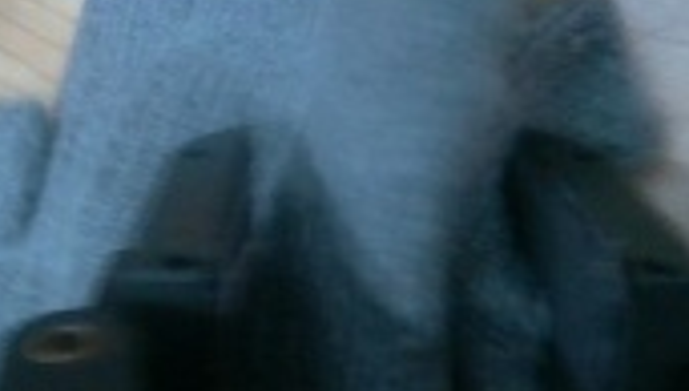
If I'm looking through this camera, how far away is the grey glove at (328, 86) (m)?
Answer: 0.095
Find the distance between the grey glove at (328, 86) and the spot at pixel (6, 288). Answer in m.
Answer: 0.054
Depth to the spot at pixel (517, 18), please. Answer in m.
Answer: 0.095
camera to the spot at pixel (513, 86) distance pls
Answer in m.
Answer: 0.095
